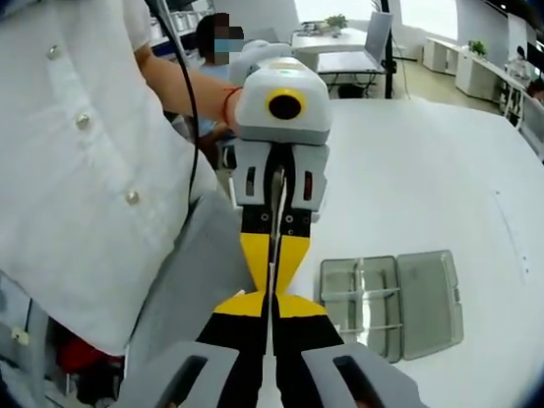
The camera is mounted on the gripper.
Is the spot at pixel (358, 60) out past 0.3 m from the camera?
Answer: Yes.
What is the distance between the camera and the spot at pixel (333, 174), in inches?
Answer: Somewhere near 17.9 in.
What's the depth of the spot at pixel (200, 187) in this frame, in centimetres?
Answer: Around 27.6 cm.
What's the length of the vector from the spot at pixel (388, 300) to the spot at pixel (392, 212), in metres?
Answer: My estimate is 0.175 m.
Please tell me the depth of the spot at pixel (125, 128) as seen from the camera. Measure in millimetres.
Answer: About 156 mm.
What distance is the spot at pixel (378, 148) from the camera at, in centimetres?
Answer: About 47.8 cm.
